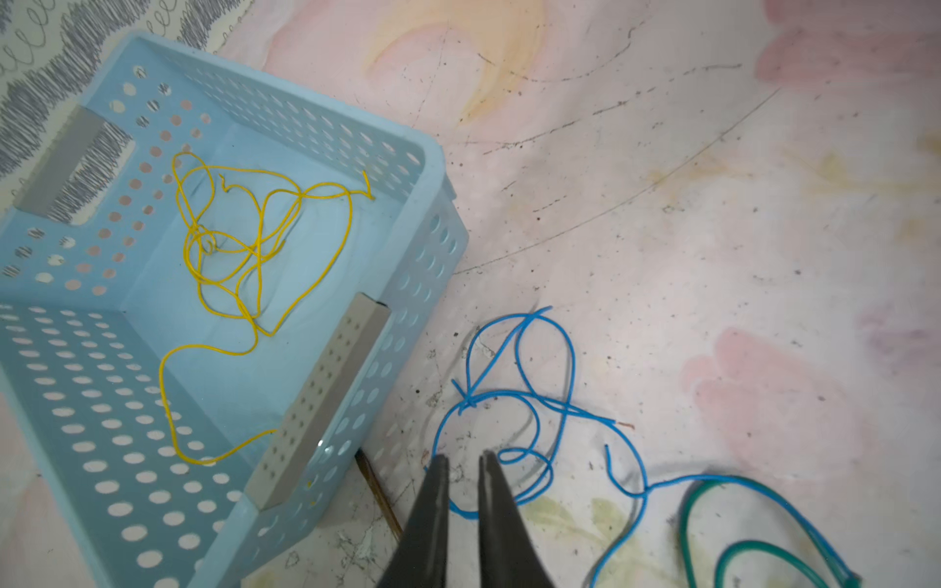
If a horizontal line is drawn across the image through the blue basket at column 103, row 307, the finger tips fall below it.
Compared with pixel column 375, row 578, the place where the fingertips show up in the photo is higher.
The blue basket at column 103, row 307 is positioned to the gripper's left.
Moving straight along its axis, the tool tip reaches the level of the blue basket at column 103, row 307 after 0.179 m.
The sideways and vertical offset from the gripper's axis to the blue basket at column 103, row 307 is 0.305 m left and 0.053 m down.
